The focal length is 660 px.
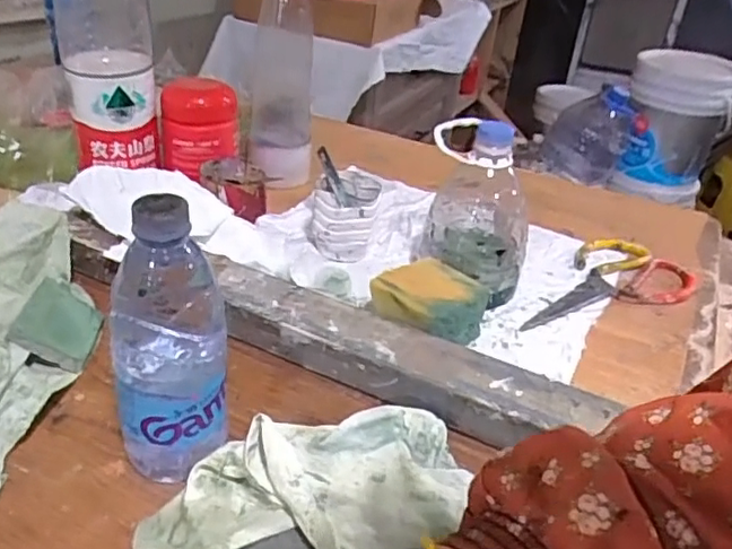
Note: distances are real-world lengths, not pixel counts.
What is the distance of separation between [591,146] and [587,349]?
1.467 meters

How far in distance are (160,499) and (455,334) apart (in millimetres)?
271

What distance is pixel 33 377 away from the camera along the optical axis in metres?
0.477

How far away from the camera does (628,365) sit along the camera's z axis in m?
0.588

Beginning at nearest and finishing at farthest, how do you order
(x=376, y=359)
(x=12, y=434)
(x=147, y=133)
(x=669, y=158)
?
(x=12, y=434), (x=376, y=359), (x=147, y=133), (x=669, y=158)

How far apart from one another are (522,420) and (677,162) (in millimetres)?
1727

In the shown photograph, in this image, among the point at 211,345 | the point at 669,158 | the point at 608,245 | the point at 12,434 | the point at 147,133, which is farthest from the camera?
the point at 669,158

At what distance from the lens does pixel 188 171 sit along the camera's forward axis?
0.715 m

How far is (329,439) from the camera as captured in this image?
1.464ft

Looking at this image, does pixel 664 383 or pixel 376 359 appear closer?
pixel 376 359

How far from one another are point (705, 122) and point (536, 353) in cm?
159.6

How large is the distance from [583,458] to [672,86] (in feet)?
6.034

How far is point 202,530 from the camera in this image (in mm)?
386

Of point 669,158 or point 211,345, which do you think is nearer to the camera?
point 211,345

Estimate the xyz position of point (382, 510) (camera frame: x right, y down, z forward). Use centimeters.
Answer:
(1.0, 15.1, 42.2)

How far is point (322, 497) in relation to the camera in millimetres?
393

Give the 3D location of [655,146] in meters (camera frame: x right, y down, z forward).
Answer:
(0.819, -0.364, 1.921)

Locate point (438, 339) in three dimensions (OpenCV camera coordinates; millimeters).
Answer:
(58, 52, 532)

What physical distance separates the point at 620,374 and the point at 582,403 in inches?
4.31

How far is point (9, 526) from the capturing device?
1.277 ft

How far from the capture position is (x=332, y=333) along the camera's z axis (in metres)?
0.526

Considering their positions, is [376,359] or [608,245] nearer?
[376,359]

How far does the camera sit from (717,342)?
642 millimetres
